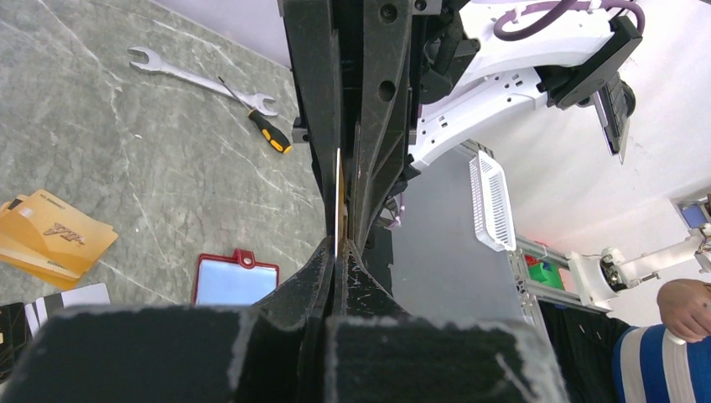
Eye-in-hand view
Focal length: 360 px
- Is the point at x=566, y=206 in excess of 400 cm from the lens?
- No
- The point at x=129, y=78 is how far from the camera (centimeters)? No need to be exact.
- Maybe 49 cm.
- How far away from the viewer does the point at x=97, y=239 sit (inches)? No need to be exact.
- I'd say 15 in.
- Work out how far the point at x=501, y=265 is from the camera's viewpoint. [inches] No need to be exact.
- About 33 in.
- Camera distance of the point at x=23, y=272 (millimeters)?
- Its depth is about 334 mm.
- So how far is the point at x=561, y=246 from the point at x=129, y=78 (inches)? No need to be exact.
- roughly 95 in
